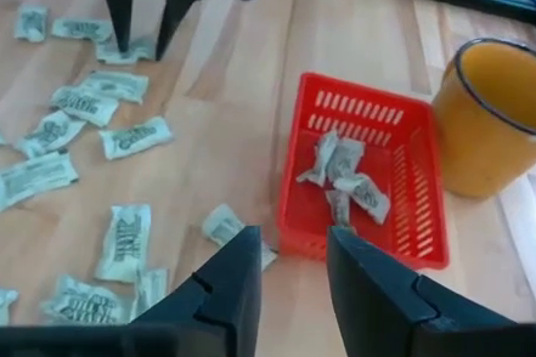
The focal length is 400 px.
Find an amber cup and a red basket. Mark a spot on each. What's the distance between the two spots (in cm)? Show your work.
Amber cup: at (528, 113), depth ≈ 34.5 cm
Red basket: at (377, 117), depth ≈ 34.3 cm
Difference in the image plane ≈ 13.4 cm
Depth difference = 34.5 − 34.3 = 0.2 cm
Distance = √(difference in the image plane² + depth difference²) = √(13.4² + 0.2²) = 13.4 cm
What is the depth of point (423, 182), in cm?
29.9
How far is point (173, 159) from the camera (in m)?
0.323
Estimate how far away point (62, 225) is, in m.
0.275
